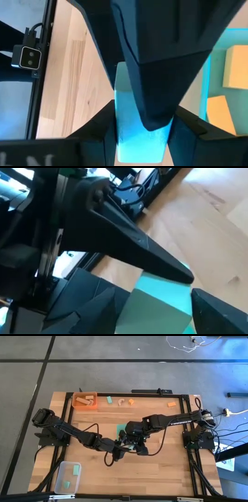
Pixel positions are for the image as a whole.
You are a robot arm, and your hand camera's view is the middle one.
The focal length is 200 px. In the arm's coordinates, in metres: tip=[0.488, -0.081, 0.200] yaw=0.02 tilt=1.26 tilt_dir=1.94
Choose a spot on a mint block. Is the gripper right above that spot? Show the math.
Mint block: pixel (153, 315)
Going straight down, the gripper lands at: (155, 296)
Offset right in the image ~ 0.000 m
Offset up in the image ~ -0.012 m
Image right, in the arm's axes = (cos(yaw), sin(yaw)) = (cos(0.02), sin(0.02)) = (1.000, 0.020)
Image up, in the arm's axes = (-sin(yaw), cos(yaw)) = (-0.020, 1.000)
Move = offset right * image right + offset up * image up = 0.000 * (1.000, 0.020) + (-0.012) * (-0.020, 1.000) = (0.000, -0.012) m
New position = tip + move = (0.488, -0.081) + (0.000, -0.012) = (0.488, -0.093) m
Length of the move = sqrt(0.000**2 + (-0.012)**2) = 0.012 m
Lined up (within 0.02 m)? 0.012 < 0.02, so yes
